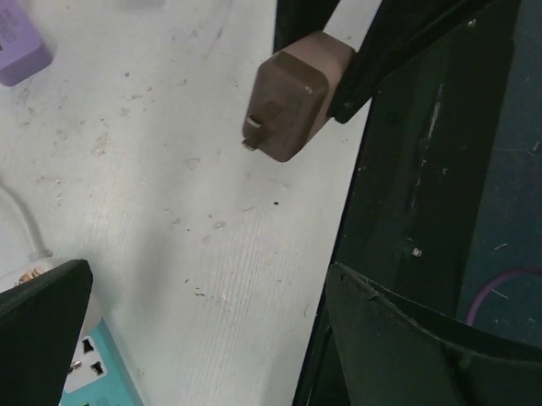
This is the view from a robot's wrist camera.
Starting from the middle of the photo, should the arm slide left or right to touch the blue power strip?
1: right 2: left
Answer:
2
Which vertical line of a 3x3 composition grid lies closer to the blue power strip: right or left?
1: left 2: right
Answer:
1
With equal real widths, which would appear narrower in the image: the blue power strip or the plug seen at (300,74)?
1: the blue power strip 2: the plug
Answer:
1
